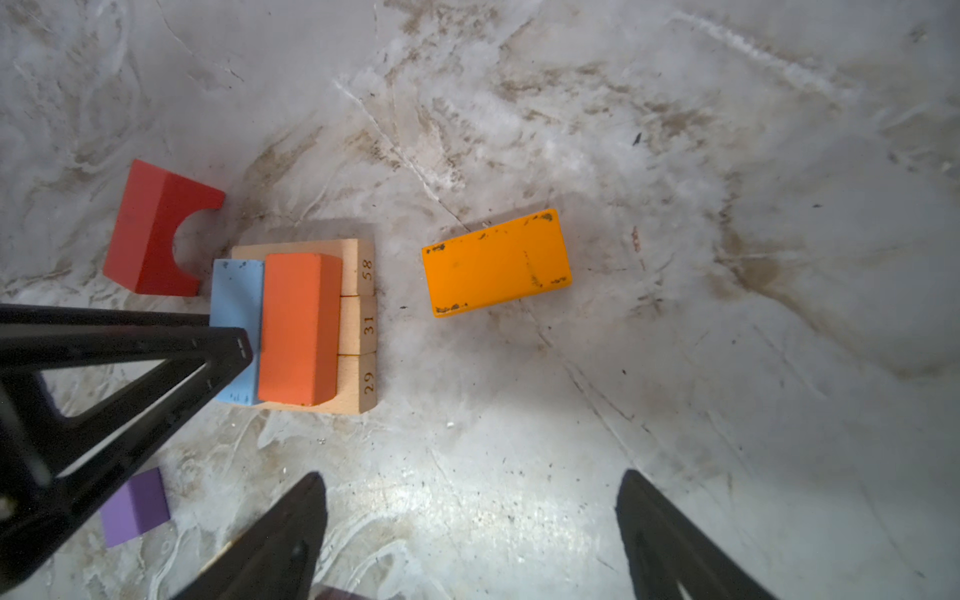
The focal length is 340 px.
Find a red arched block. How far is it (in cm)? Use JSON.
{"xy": [165, 196], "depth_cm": 16.8}
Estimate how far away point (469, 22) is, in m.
0.16
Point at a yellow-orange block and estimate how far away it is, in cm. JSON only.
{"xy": [504, 263], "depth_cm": 13.3}
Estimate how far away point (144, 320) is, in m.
0.14
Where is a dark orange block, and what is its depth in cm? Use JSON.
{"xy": [301, 278], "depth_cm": 14.3}
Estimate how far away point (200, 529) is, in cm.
19.0
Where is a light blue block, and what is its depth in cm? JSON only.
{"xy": [238, 276], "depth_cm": 15.2}
